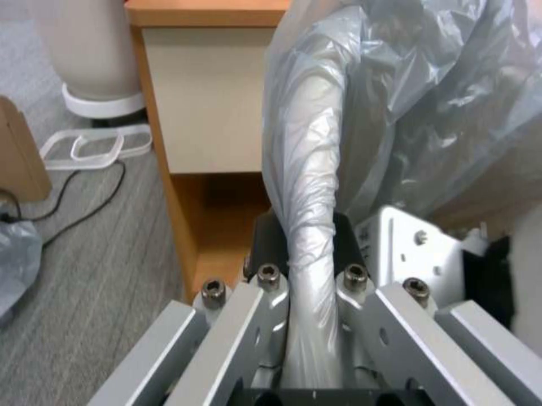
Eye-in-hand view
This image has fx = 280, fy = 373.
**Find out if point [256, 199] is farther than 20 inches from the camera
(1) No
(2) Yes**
(2) Yes

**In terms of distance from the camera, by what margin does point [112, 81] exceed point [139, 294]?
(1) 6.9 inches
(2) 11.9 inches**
(2) 11.9 inches

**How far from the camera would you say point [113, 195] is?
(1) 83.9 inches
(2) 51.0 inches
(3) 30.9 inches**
(3) 30.9 inches

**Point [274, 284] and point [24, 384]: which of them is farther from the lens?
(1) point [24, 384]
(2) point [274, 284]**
(1) point [24, 384]

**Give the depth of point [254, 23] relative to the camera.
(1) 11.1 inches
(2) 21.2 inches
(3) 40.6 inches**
(1) 11.1 inches

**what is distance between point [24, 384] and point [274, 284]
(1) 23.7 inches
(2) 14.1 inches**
(1) 23.7 inches

